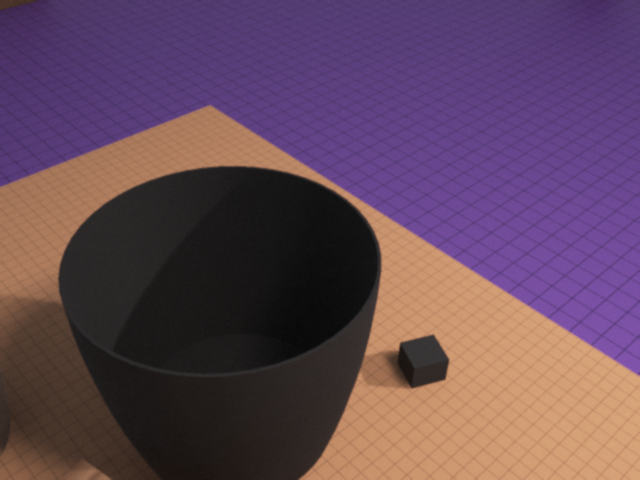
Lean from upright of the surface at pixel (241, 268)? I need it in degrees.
10 deg
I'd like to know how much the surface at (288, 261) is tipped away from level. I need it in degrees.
81 deg
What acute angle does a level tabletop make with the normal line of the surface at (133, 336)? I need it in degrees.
12 deg
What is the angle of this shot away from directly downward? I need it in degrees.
51 deg
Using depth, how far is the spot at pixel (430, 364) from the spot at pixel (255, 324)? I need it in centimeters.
13.2 centimeters
